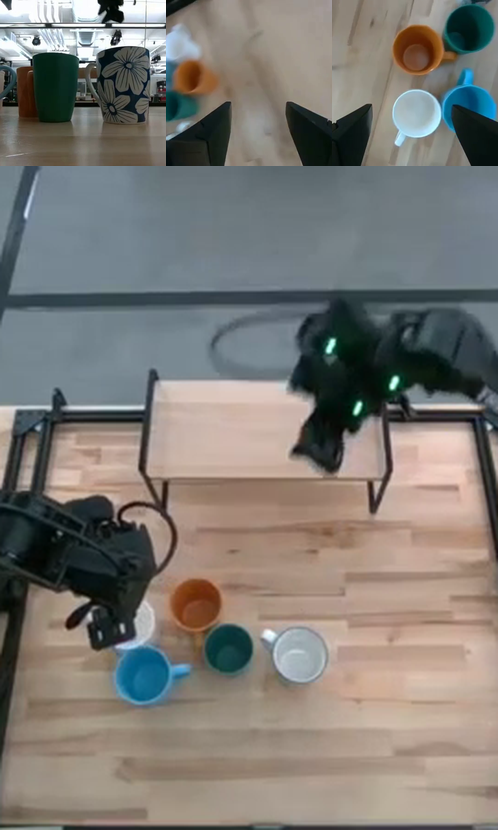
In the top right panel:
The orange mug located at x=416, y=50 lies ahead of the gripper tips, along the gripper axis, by 25 centimeters.
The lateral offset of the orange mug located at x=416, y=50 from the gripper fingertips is 3 centimeters to the right.
